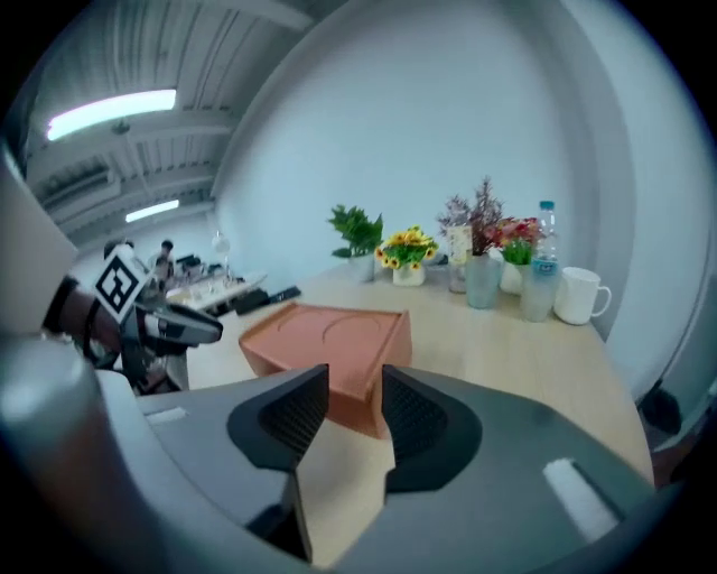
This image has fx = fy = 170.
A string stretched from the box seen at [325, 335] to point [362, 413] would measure 0.119 m.
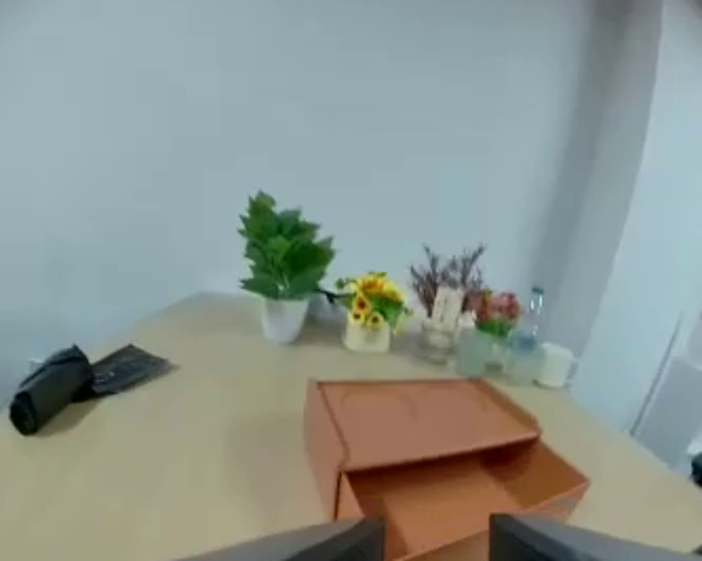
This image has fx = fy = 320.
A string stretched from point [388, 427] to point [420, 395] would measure 0.086 m.
